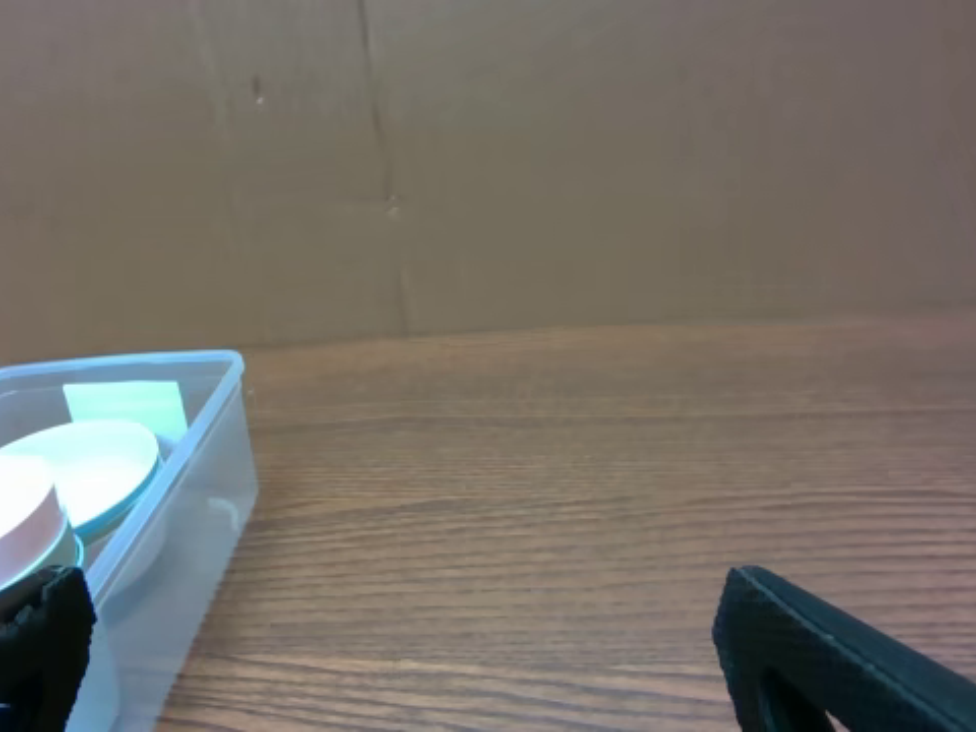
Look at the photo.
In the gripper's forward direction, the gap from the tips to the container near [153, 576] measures 0.150 m.
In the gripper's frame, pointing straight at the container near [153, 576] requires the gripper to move down.
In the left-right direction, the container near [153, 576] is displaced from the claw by 0.107 m to the left.
